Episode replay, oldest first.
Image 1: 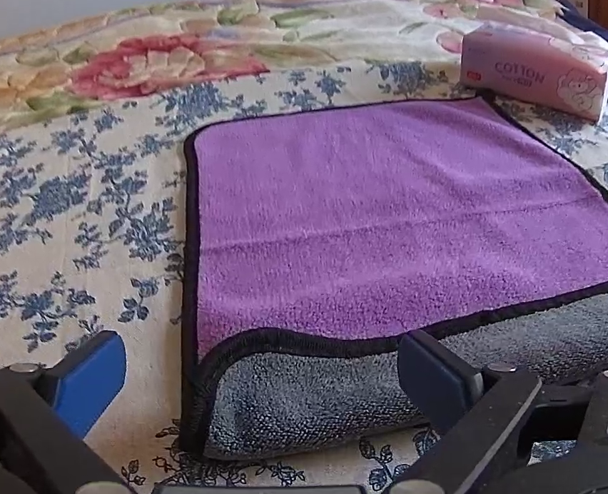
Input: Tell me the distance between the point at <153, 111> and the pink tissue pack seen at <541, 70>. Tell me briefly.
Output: 38.2 cm or so.
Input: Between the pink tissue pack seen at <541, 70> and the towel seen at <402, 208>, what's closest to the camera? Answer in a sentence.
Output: It's the towel.
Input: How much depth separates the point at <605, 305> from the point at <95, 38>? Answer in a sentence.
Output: The gap is 51.6 cm.
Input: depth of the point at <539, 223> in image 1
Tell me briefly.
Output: Roughly 31.7 cm.
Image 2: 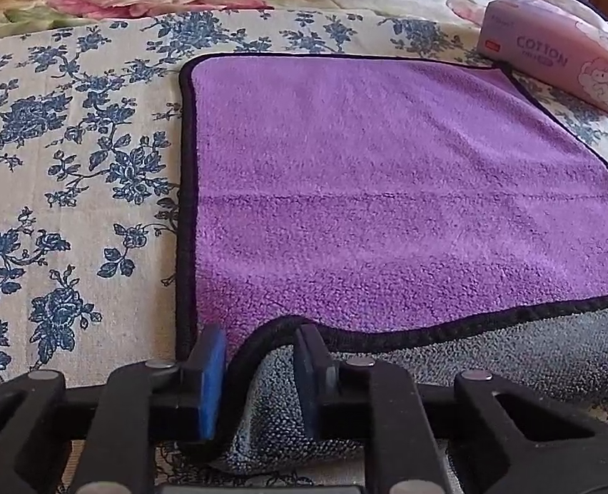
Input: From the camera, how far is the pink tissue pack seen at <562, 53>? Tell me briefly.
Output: Somewhere near 42.7 cm.
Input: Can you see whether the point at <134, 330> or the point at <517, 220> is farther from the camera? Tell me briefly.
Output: Probably the point at <517, 220>.
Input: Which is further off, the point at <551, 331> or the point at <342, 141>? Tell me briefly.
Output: the point at <342, 141>
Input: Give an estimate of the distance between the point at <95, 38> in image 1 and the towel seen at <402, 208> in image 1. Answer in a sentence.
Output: My estimate is 65.6 cm.
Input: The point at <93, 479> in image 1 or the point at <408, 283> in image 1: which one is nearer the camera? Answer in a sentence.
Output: The point at <93, 479> in image 1 is in front.
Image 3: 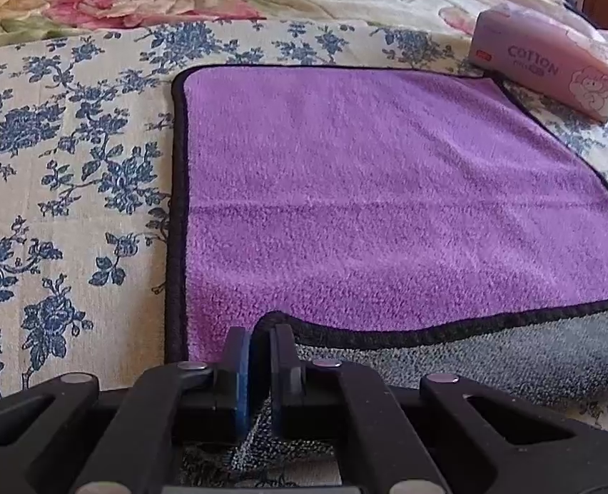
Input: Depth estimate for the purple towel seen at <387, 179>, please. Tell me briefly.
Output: 30.0 cm from the camera.
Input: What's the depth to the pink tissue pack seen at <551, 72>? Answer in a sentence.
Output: It's 44.0 cm away.
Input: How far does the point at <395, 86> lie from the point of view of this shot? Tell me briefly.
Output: 40.7 cm from the camera.
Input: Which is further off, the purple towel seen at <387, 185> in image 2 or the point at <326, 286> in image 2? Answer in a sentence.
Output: That's the purple towel seen at <387, 185> in image 2.
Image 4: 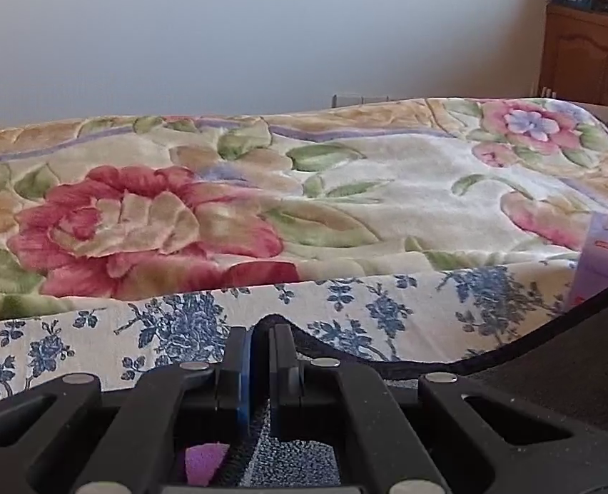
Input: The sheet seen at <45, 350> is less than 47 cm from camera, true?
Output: yes
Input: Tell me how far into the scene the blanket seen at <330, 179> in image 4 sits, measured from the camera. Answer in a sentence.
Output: The blanket seen at <330, 179> in image 4 sits about 62.3 cm away.
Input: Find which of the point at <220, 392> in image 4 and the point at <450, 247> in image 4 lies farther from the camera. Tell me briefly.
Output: The point at <450, 247> in image 4, I'd say.
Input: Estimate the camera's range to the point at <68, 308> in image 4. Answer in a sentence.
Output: That's 35.0 cm.
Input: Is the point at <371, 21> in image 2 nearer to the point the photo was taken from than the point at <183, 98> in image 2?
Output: no
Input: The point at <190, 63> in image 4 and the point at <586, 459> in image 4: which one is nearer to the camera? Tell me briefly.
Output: The point at <586, 459> in image 4.
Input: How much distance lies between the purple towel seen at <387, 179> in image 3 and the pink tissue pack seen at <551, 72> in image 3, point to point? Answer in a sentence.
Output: They're about 26.3 cm apart.
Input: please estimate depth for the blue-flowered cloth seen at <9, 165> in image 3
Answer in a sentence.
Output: The blue-flowered cloth seen at <9, 165> in image 3 sits about 27.7 cm away.
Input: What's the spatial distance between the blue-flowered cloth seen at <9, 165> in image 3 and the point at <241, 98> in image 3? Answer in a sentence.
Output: I get 16.4 cm.
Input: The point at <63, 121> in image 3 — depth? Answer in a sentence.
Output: I'd estimate 32.0 cm.
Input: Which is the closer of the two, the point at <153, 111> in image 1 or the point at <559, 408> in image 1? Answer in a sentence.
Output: The point at <559, 408> in image 1 is the nearer one.
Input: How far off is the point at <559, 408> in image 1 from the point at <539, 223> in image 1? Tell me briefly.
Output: About 25.3 cm.
